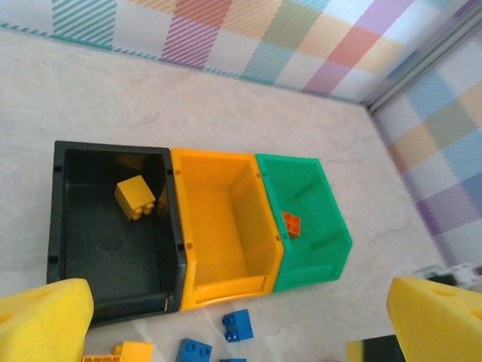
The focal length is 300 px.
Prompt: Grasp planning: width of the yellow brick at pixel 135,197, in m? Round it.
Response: approx. 0.04 m

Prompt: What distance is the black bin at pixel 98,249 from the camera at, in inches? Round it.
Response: approx. 13 in

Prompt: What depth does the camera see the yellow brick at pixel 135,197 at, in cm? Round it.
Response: approx. 35 cm

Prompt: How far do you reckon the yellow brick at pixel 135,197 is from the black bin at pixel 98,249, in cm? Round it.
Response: approx. 7 cm

